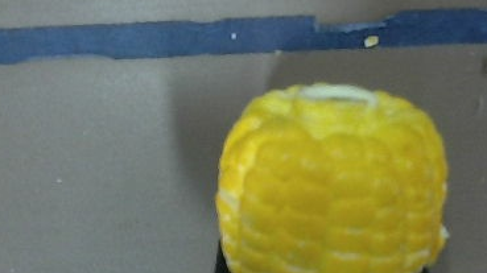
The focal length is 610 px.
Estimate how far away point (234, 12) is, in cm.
18.4
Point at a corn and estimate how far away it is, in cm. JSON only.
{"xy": [334, 170], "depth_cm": 11.8}
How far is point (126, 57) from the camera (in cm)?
18.7
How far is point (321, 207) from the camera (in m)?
0.119
